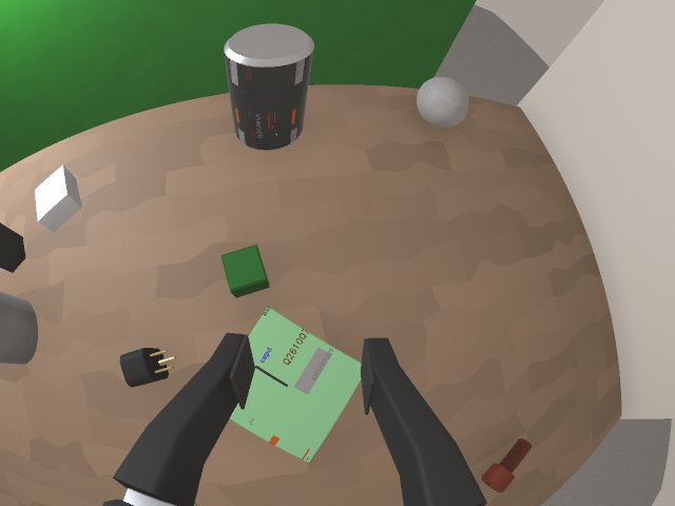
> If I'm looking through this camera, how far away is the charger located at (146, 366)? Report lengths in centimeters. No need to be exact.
The depth is 15 centimetres.
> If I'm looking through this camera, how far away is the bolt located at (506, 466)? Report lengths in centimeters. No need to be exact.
The depth is 18 centimetres.
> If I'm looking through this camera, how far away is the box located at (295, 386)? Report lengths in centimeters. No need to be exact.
The depth is 17 centimetres.
